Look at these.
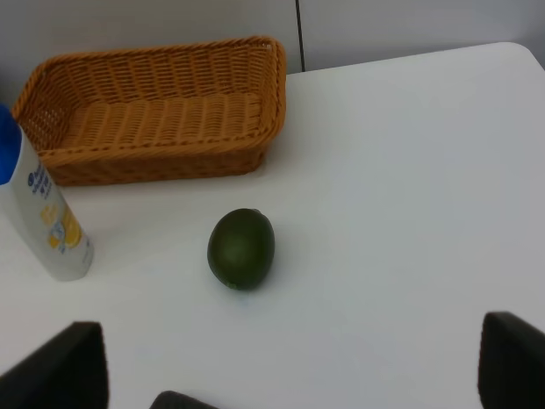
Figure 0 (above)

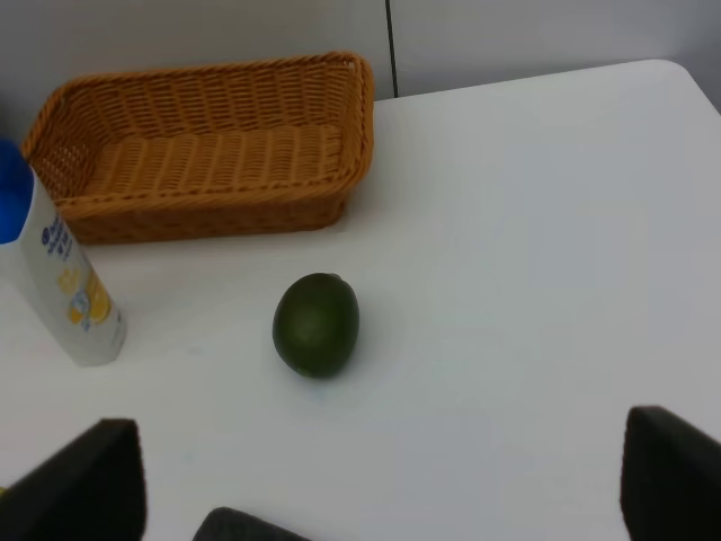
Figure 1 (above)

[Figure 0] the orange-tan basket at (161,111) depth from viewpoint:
64.0 centimeters
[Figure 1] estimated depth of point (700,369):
43.4 centimeters
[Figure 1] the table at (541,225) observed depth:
53.0 centimeters
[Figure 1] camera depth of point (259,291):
51.8 centimeters
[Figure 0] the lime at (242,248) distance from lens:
43.0 centimeters
